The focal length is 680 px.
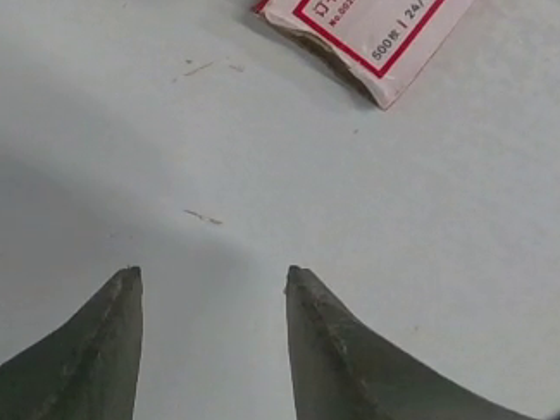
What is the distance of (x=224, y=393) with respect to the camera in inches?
7.97

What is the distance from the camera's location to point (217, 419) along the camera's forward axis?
0.675 feet

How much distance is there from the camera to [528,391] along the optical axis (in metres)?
0.211

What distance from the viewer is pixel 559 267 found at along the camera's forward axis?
0.646 feet

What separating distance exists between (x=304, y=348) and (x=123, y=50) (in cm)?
8.6

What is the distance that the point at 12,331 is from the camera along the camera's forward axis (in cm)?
19.0

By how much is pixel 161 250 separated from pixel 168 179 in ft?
0.067

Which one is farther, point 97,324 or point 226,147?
point 226,147

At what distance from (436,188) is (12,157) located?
113mm

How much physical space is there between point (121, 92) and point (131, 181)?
24 millimetres

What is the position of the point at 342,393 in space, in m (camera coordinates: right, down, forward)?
(0.008, 0.024, 0.091)

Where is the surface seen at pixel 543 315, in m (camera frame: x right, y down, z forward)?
(0.075, 0.030, 0.202)

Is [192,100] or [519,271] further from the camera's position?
[519,271]

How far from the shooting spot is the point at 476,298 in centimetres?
19.8

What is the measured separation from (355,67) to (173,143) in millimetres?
51

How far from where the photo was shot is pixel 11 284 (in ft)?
0.605

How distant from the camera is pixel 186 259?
18.6 cm

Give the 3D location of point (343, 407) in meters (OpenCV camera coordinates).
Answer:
(0.008, 0.025, 0.089)

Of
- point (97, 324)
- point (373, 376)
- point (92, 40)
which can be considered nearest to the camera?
point (373, 376)

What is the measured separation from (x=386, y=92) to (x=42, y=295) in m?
0.109

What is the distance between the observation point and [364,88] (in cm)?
17.0

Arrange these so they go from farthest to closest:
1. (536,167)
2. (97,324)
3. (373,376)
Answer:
(536,167)
(97,324)
(373,376)

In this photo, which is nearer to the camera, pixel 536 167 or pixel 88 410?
pixel 88 410
